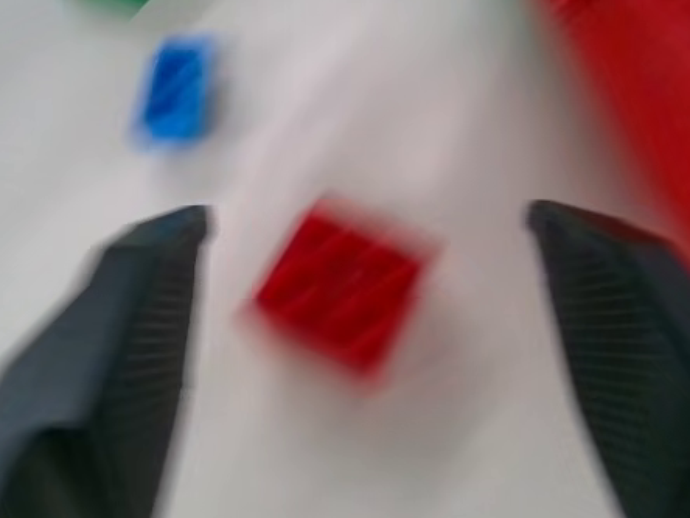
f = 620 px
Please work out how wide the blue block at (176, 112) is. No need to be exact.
About 2 cm, judging by the image.
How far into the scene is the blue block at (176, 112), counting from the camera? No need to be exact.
18 cm or so.
